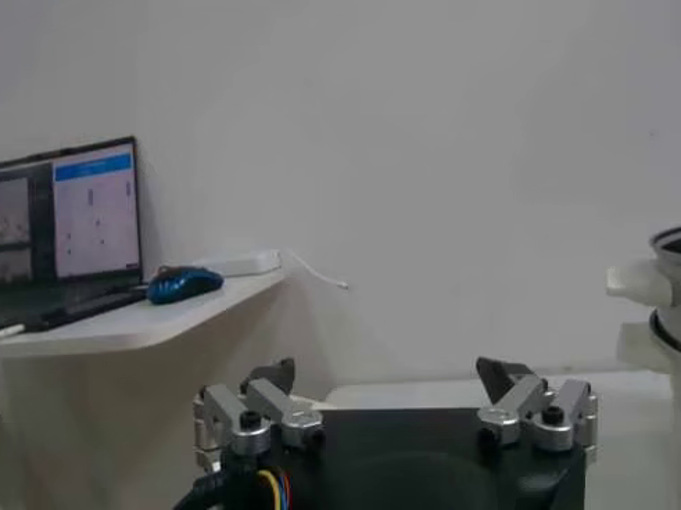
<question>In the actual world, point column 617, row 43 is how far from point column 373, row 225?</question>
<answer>40.5 cm</answer>
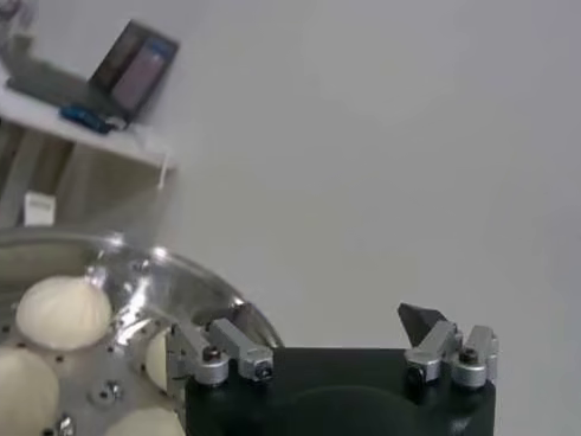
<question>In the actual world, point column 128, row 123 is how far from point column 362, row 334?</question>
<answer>73.9 cm</answer>
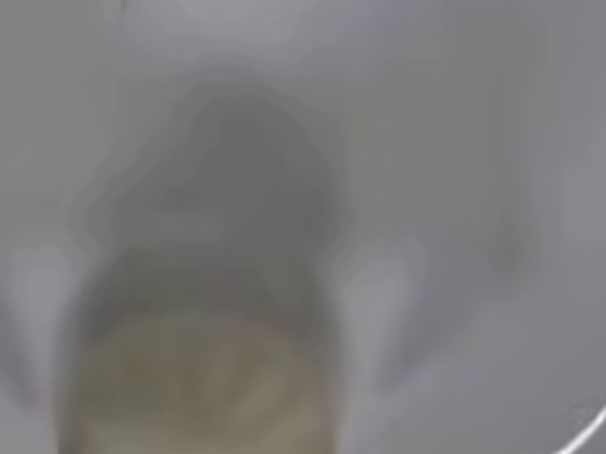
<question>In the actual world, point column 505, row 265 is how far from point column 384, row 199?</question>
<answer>4.5 cm</answer>
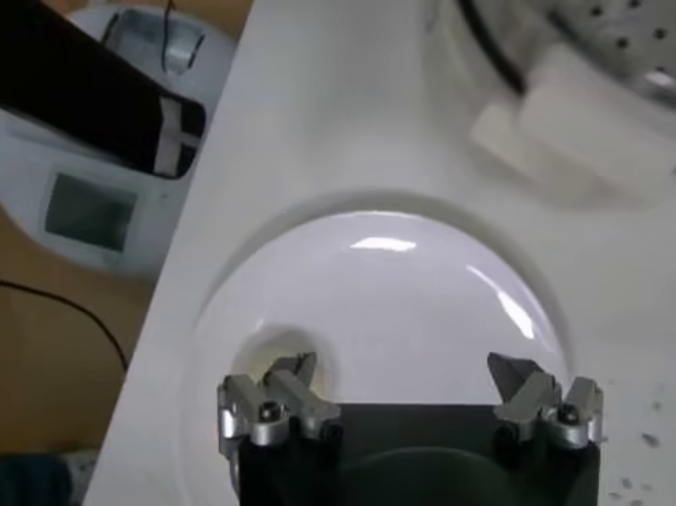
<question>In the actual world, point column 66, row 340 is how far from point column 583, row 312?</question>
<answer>116.8 cm</answer>
